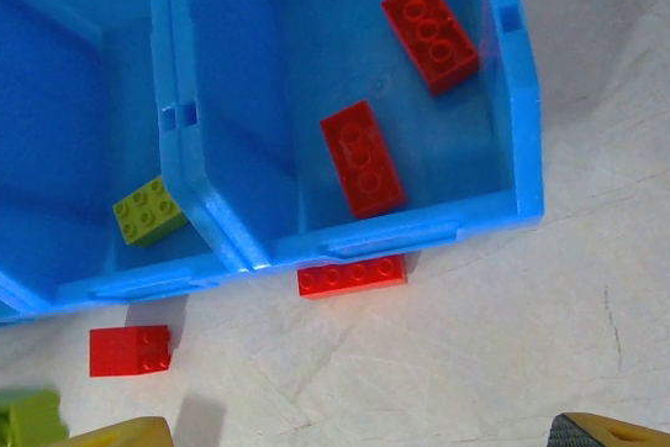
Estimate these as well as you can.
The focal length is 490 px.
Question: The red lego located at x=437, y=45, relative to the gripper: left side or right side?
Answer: right

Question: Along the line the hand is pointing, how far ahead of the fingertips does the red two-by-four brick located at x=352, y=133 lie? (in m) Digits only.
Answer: 0.230

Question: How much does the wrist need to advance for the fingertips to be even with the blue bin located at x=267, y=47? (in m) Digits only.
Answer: 0.273

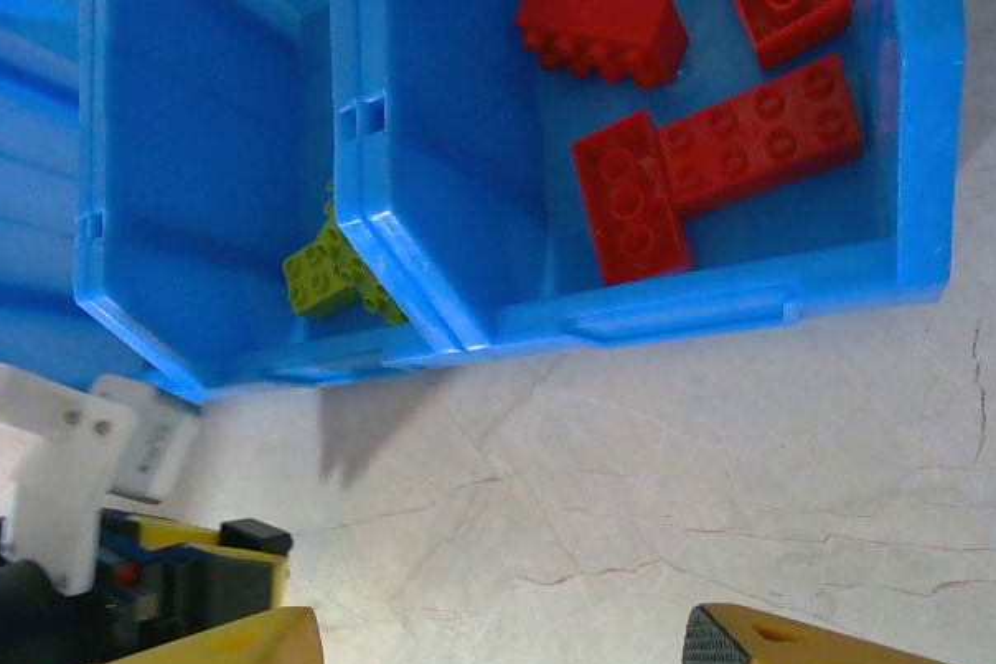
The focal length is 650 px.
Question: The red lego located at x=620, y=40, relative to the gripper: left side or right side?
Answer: right

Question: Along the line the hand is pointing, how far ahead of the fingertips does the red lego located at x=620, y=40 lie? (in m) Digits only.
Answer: 0.212

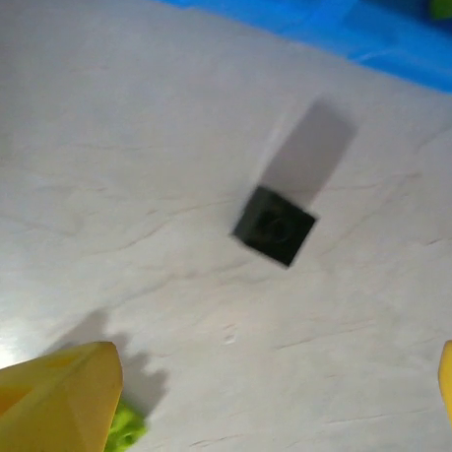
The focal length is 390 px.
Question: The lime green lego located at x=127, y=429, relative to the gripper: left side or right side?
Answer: left

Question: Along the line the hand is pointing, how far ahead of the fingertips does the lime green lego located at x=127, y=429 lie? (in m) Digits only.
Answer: 0.064

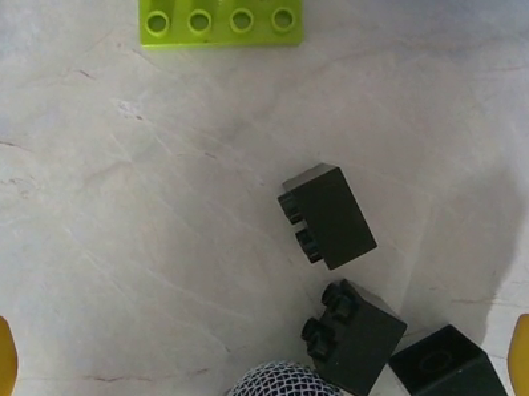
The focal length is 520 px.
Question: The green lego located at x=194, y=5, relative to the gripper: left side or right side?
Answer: left

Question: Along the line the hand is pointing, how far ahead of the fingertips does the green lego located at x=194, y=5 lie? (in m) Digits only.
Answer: 0.138

